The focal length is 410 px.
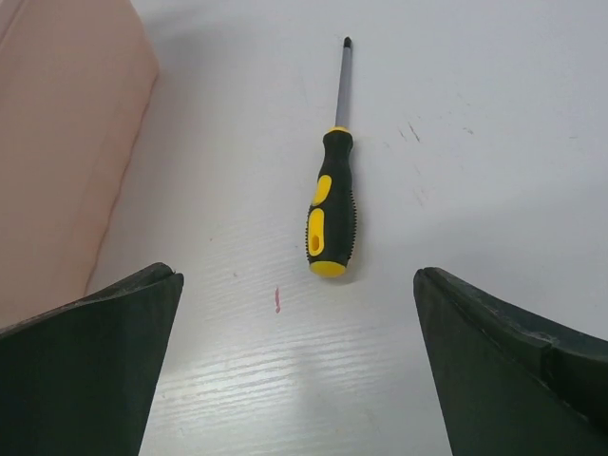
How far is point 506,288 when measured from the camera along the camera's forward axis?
0.226 metres

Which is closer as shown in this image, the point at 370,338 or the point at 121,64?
the point at 370,338

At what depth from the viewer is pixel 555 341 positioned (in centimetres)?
7.9

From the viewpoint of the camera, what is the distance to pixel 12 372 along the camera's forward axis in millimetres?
65

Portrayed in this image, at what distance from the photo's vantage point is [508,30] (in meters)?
0.297

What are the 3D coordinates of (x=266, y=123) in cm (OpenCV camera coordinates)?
(-2.8, -8.0, 31.1)

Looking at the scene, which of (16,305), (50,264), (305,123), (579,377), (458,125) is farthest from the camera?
(305,123)

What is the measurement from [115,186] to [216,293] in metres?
0.124

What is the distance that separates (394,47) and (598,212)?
18.3 centimetres

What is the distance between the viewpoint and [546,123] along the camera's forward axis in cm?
26.1

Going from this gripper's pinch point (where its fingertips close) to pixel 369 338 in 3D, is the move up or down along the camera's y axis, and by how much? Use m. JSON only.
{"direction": "down", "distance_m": 0.045}

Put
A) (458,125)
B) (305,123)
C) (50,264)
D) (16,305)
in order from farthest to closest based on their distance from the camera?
(305,123)
(458,125)
(50,264)
(16,305)

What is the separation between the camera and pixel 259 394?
23.1cm

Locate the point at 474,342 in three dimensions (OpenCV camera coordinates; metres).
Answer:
(0.042, 0.028, 0.100)

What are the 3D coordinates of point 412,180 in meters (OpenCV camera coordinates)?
(0.070, -0.030, 0.264)

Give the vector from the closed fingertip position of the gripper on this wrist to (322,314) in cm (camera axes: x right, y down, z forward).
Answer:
(1.4, 3.4, 9.3)

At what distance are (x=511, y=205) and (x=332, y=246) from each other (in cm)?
11.2

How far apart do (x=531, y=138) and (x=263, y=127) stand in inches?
7.22

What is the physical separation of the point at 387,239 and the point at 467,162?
7.3 cm

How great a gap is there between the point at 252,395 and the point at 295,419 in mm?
28

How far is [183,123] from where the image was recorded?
0.330 m

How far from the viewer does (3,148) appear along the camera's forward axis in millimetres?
209

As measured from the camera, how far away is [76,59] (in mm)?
260

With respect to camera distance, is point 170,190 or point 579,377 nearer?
point 579,377

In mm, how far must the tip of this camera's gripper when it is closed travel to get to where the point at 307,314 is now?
101

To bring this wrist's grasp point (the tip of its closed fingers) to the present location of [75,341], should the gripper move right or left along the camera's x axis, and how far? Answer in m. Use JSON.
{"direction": "left", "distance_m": 0.044}

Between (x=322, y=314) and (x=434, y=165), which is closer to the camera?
(x=322, y=314)
